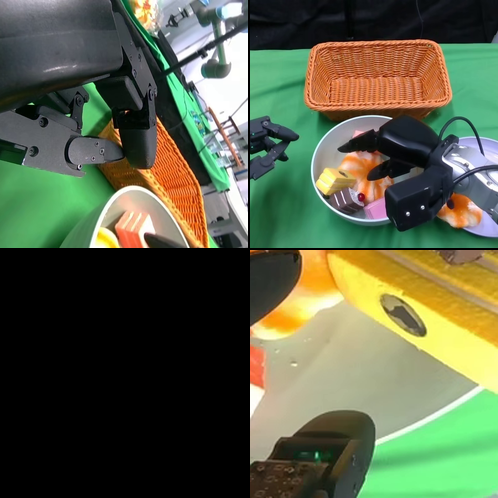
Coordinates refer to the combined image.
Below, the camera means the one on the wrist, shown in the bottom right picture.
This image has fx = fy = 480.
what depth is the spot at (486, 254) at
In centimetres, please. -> Roughly 14.3 centimetres.
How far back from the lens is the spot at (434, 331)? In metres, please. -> It's roughly 0.145 metres from the lens.
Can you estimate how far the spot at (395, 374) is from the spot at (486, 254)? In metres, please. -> Around 0.081 metres.
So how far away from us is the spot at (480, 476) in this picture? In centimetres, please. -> I'd estimate 59.4 centimetres.
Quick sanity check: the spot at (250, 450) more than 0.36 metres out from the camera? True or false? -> False
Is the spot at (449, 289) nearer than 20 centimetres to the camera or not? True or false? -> True
